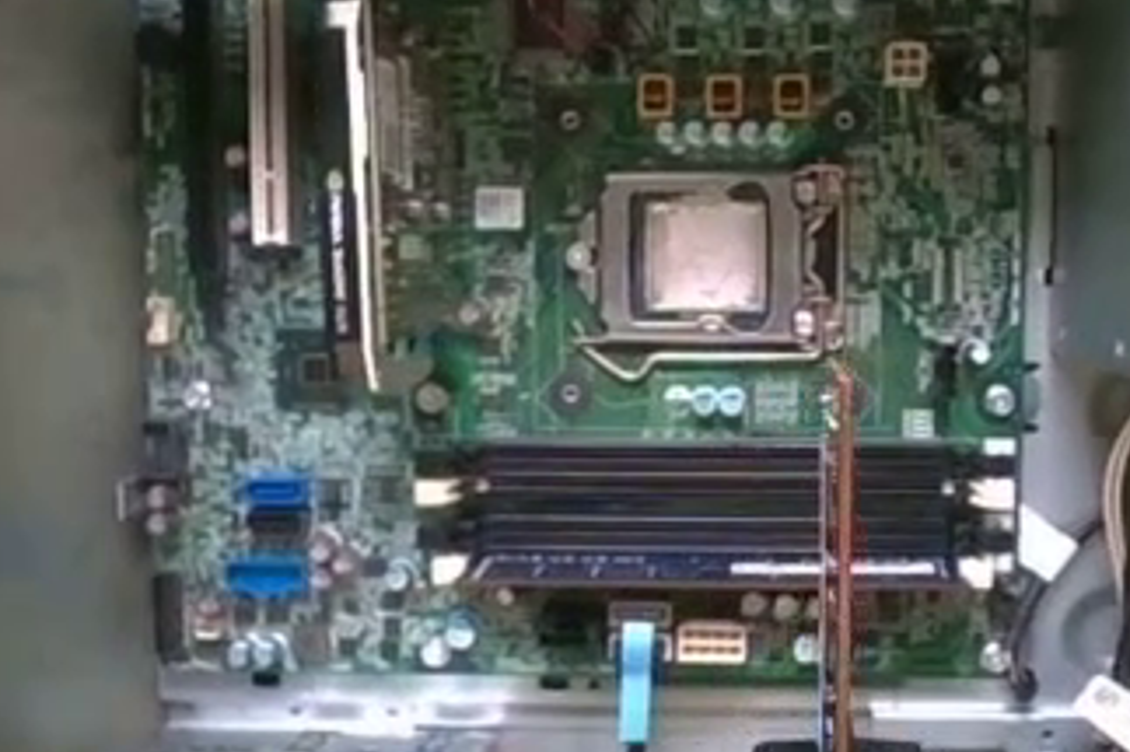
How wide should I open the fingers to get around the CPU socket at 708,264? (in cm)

It's about 4.9 centimeters across.

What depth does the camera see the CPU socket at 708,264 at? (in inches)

Approximately 14.8 inches.

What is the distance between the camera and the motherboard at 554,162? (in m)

0.381 meters or so.

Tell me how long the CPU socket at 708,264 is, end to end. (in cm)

About 7.0 centimeters.

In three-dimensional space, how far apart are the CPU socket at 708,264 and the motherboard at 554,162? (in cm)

Approximately 5.1 centimeters.

